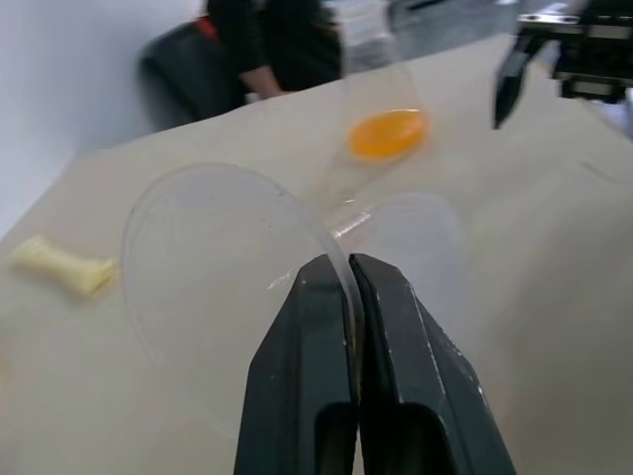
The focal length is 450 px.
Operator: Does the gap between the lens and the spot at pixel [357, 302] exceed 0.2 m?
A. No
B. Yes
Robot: A
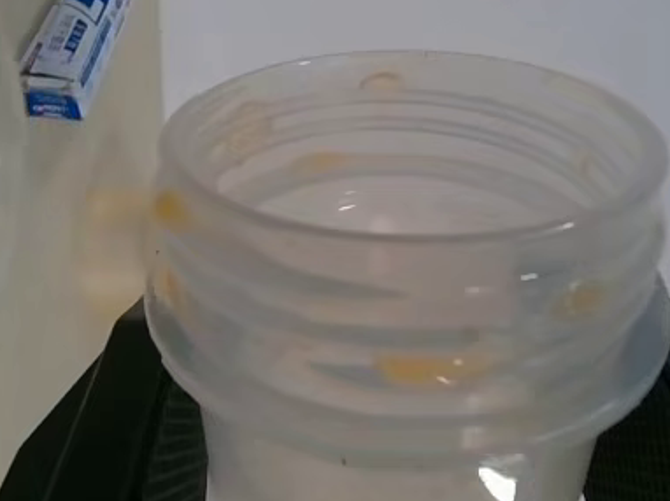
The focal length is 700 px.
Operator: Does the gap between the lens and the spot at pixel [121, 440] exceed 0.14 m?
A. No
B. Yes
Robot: A
